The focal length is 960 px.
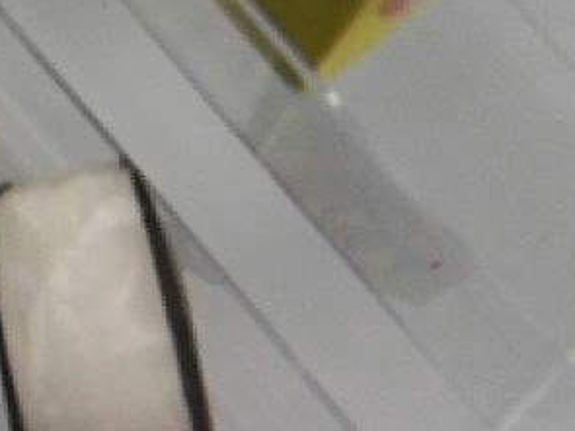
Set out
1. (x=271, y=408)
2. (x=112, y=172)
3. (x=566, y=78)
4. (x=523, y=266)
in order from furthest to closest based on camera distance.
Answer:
1. (x=566, y=78)
2. (x=523, y=266)
3. (x=271, y=408)
4. (x=112, y=172)

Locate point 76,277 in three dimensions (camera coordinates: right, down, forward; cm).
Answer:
(-2.8, 0.8, 12.5)

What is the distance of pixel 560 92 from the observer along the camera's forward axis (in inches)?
13.16

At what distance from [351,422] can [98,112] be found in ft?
0.390

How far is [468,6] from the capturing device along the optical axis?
33.3 centimetres

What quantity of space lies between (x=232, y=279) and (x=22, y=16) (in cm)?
10.1

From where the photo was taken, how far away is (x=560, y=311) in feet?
1.030

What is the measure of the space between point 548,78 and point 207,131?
0.117 meters

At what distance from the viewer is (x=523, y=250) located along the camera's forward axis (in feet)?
1.036

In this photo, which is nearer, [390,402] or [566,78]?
[390,402]

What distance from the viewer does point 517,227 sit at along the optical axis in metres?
0.317

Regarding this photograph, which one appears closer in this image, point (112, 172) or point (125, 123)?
point (112, 172)

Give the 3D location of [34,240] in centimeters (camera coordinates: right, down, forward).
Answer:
(-3.4, 0.3, 12.5)

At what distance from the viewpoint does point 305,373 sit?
285 mm

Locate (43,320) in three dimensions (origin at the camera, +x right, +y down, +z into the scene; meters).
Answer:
(-0.032, 0.014, 0.123)

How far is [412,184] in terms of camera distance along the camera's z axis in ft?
1.020

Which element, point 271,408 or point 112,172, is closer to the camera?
point 112,172

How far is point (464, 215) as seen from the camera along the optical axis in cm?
31.3

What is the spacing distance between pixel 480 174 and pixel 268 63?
17.3 cm

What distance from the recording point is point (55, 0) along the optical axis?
11.45 inches

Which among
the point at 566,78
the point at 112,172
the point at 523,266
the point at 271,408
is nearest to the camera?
the point at 112,172

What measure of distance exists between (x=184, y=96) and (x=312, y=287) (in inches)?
2.77

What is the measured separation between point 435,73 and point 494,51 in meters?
0.022
